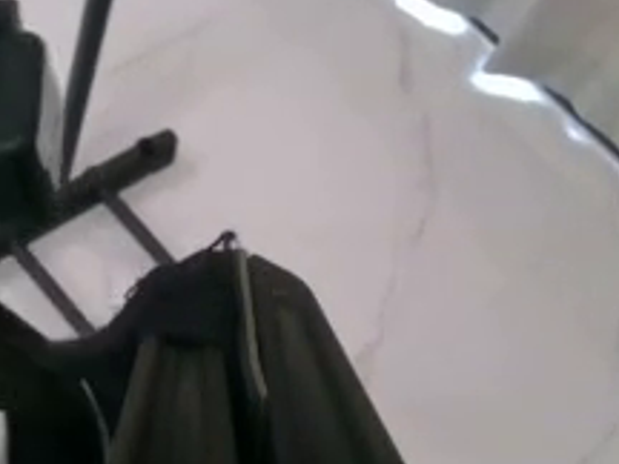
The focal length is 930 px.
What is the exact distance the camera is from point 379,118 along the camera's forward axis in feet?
4.593

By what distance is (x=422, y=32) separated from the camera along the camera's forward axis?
5.013ft

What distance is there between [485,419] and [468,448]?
0.160 ft

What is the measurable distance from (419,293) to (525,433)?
0.223 metres

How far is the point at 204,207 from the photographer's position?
1.213 m

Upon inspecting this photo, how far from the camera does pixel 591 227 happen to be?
4.720 ft

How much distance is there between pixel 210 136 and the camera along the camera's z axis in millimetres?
1277

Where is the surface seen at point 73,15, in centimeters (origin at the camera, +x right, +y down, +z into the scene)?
(-33.6, -30.7, 129.2)

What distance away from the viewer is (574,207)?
1.447 m

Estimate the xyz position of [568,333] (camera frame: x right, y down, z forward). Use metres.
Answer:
(0.344, 0.140, 1.324)

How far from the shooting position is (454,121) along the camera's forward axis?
1452 millimetres

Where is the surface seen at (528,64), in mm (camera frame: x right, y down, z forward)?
(323, -253, 1506)

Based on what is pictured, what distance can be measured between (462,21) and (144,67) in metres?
0.548

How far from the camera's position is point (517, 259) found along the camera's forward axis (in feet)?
4.458

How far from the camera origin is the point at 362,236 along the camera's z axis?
1.284m

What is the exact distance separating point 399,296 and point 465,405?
163 mm

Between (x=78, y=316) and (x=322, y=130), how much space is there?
47.1cm

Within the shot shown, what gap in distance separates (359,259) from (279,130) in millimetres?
218
